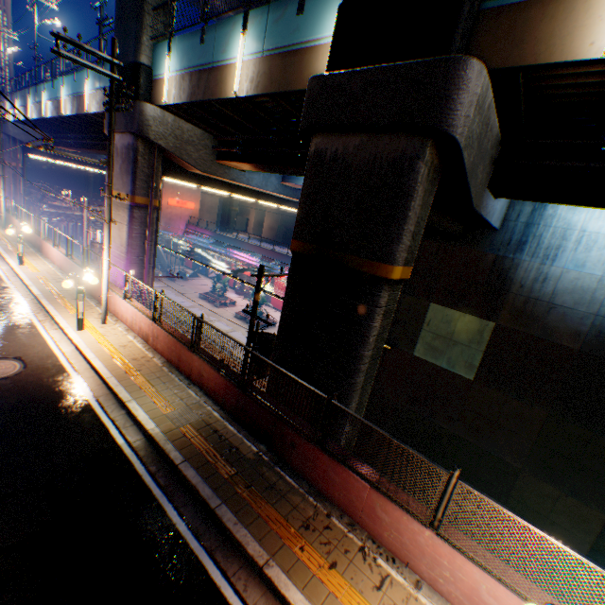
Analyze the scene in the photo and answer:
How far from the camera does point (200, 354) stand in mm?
9266

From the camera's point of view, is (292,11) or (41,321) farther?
(41,321)

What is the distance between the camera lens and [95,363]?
9.69m

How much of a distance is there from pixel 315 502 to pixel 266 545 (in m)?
1.41

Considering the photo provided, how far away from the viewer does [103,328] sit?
12.0m

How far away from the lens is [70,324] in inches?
463

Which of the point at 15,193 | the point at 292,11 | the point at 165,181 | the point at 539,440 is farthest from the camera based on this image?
the point at 165,181

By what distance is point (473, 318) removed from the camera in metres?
14.5

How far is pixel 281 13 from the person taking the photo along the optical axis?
923cm

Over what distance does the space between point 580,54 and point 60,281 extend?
825 inches

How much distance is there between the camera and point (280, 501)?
6363 millimetres

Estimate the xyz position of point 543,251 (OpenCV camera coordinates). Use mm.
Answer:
(10103, -2124, 12703)

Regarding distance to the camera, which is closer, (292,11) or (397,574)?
(397,574)

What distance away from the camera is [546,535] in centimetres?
418

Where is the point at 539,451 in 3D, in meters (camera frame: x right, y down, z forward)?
(10.43, 6.56, 13.32)

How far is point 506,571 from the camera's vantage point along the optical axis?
16.0 ft

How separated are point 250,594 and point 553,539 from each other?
181 inches

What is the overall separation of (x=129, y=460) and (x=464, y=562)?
6.82m

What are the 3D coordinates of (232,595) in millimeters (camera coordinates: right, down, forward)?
(-1128, 4685, 4844)

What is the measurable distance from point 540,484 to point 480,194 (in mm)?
13190

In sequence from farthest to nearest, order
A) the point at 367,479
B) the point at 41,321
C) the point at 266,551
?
the point at 41,321
the point at 367,479
the point at 266,551

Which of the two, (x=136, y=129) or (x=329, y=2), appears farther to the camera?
(x=136, y=129)

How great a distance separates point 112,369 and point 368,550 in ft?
28.3
